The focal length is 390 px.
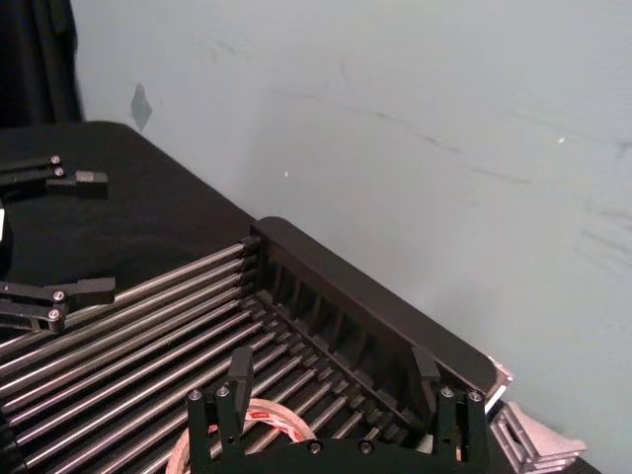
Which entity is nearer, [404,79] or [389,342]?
[389,342]

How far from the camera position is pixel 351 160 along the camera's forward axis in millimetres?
379

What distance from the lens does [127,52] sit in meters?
0.615

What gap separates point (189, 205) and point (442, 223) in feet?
1.086

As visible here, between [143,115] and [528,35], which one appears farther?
[143,115]

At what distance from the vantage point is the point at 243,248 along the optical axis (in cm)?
31.8

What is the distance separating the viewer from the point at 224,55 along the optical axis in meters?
0.454

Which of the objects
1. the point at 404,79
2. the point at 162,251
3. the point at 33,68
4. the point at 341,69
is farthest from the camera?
the point at 33,68

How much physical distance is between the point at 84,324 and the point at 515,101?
329 millimetres

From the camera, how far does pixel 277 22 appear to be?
0.385m

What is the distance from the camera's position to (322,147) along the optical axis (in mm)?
399

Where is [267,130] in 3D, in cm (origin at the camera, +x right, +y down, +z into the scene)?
(-5.9, -12.9, 44.6)

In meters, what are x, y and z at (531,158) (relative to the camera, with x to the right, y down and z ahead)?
(0.151, -0.060, 0.274)

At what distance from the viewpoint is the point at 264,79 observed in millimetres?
423

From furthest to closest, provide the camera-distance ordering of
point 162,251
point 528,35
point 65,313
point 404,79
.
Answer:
point 162,251 > point 404,79 > point 528,35 > point 65,313

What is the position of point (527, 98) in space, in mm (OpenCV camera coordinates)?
(143, -99, 264)

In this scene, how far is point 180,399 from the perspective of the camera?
27.7cm

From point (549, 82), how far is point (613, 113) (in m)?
0.042

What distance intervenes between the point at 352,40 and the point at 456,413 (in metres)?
0.307

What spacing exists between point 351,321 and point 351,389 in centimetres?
6.0

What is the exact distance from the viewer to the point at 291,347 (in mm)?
332

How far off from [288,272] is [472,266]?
0.509 feet

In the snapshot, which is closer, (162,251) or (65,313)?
(65,313)
